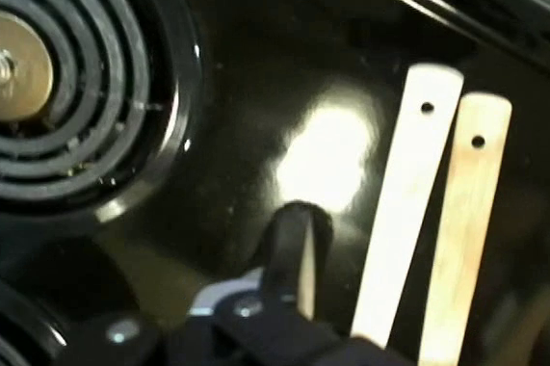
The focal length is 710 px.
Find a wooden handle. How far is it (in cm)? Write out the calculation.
Location: (484, 114)
Edges: (437, 236), (484, 245)
Span in pixels = √((484 − 437)² + (245 − 236)²) = 48 px
Real span ≈ 2.4 cm
Depth = focal length × real span ÷ span in pixels = 710 × 2.4 ÷ 48 = 35.5 cm
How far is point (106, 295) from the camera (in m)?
0.386
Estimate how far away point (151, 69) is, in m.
0.339
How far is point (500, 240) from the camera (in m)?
0.365
